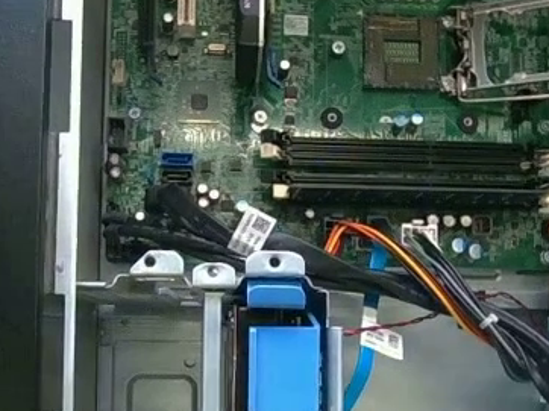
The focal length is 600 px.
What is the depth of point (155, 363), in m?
0.325
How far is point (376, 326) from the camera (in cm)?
27.2
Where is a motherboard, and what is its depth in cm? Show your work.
Location: (285, 55)
Opposite edges: (109, 97), (537, 97)
Apparent span = 537 - 109 = 428 px
True span ≈ 22.5 cm
Distance = focal length · true span / apparent span = 600 · 22.5 / 428 = 31.5 cm
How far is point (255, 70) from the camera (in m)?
0.278
